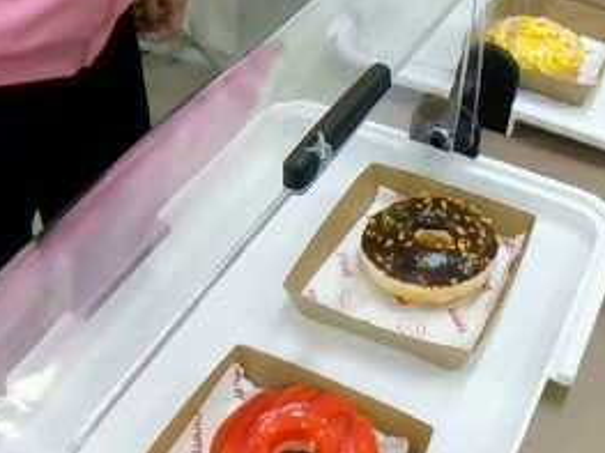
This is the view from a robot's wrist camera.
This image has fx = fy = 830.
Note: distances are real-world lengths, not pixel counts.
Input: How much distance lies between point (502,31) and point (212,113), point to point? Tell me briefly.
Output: Estimated: 0.449 meters.
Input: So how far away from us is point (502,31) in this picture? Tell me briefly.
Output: About 0.777 meters from the camera.
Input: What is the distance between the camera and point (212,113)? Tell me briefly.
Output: About 0.421 meters from the camera.
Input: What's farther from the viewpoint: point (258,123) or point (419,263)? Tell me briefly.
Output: The more distant is point (419,263).
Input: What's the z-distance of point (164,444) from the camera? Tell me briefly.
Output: Somewhere near 0.456 meters.
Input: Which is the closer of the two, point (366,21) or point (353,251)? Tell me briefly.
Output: Closer: point (366,21)
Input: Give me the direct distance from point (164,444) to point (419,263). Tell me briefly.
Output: 0.211 meters
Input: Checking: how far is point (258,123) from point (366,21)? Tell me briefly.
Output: Just about 0.125 meters.
